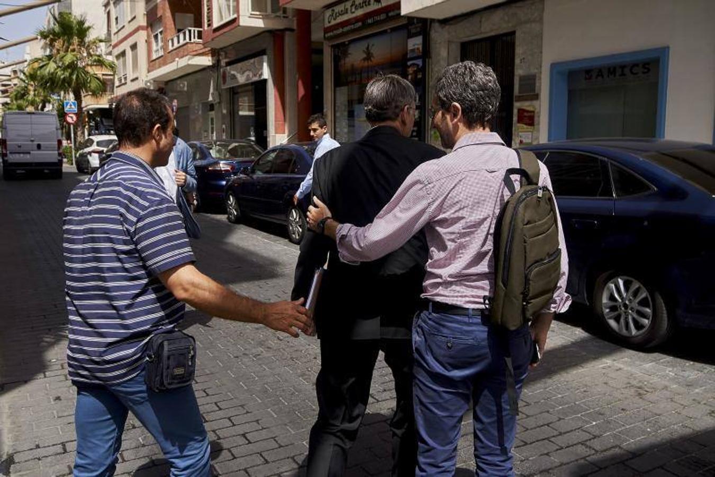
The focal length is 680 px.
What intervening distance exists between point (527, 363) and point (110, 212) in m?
1.52

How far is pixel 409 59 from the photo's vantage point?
51.5 feet

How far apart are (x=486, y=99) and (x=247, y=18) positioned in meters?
20.0

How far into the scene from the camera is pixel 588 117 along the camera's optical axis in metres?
11.7

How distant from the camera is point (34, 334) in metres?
6.12

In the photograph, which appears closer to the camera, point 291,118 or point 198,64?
point 291,118

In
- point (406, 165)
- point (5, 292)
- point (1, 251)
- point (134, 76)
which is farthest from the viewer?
point (134, 76)

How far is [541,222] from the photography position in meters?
2.25

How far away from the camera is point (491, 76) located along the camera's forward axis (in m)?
2.35

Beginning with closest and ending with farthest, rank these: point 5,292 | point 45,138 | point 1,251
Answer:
point 5,292 → point 1,251 → point 45,138

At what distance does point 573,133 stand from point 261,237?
19.1ft

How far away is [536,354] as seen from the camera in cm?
260

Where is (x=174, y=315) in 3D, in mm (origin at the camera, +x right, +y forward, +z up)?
(-638, 2377, -269)

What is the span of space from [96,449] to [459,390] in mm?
1304

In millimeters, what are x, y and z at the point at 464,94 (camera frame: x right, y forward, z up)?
(366, 2332, 494)

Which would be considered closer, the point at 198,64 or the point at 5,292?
the point at 5,292

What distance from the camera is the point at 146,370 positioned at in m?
2.27

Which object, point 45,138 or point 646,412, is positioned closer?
point 646,412

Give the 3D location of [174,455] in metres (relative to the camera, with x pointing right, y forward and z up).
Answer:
(-0.64, 2.37, -0.75)

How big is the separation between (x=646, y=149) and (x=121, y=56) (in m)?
39.6

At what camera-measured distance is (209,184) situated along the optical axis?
1468 centimetres

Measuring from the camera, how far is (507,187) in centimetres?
228

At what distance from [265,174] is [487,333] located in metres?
9.90
